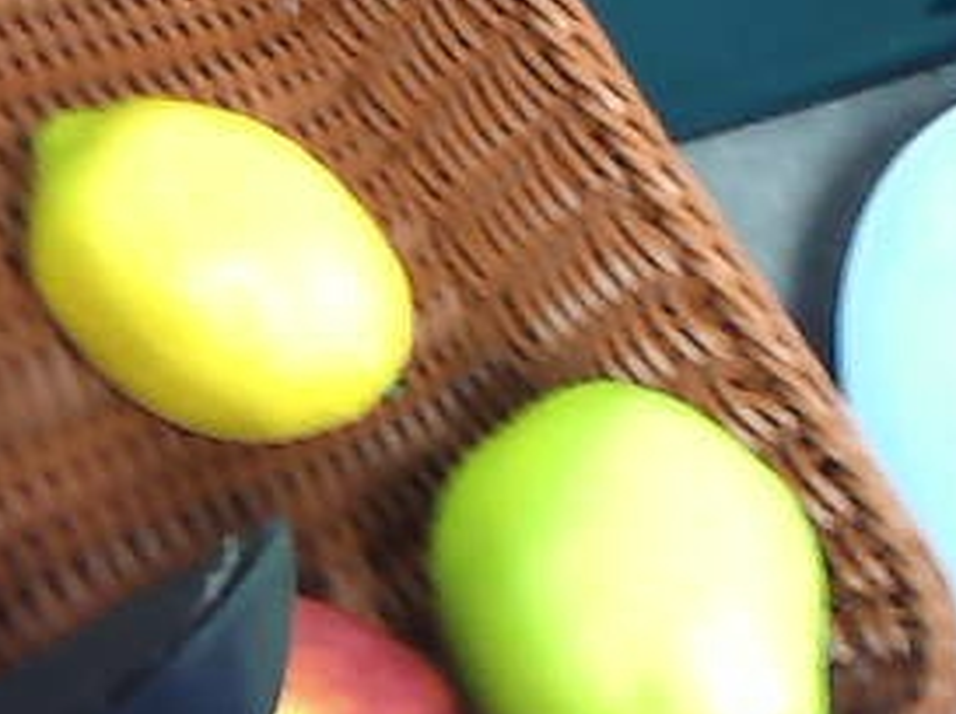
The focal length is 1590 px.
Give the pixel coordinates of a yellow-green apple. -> column 632, row 610
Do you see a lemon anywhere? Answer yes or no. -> yes
